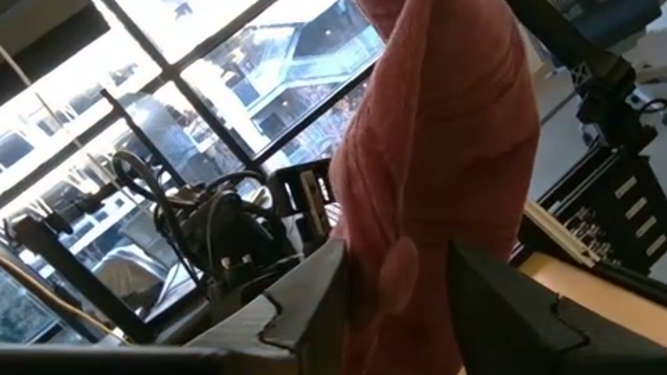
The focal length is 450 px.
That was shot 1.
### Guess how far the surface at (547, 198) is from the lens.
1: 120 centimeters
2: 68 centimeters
2

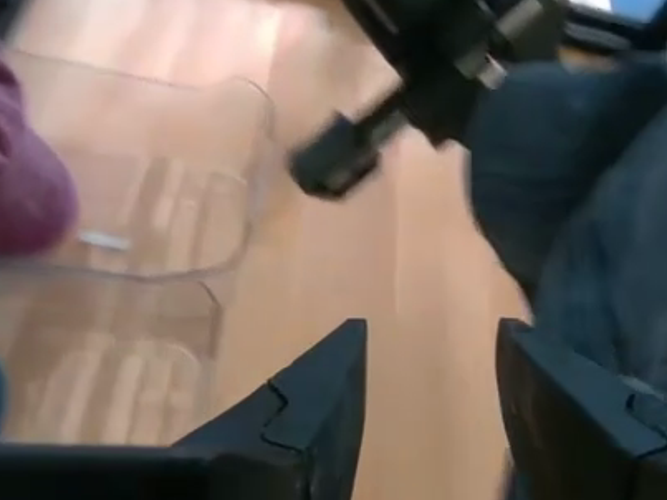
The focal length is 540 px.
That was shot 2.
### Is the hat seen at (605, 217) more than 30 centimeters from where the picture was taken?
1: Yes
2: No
2

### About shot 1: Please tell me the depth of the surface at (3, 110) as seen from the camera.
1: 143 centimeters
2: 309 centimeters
2

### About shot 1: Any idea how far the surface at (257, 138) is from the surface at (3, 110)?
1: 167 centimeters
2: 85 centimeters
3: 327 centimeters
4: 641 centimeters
1

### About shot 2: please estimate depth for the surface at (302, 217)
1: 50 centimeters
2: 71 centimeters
1

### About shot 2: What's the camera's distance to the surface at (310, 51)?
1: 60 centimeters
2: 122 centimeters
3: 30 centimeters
1

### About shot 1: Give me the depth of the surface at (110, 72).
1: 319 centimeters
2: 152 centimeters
1

